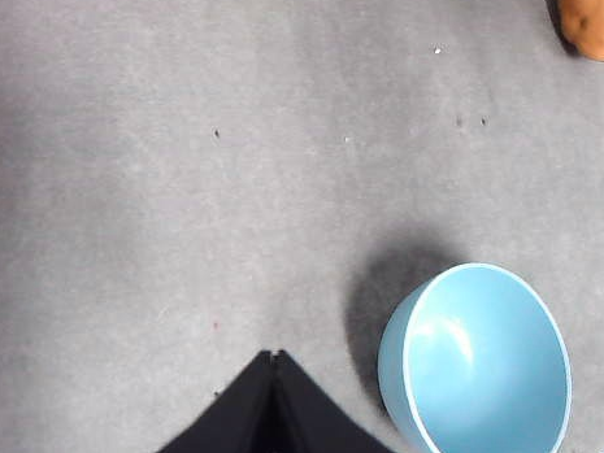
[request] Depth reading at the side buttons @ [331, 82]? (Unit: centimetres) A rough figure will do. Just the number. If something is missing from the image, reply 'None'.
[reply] None
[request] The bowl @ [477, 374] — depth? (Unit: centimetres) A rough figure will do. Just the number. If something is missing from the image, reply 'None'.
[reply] 38
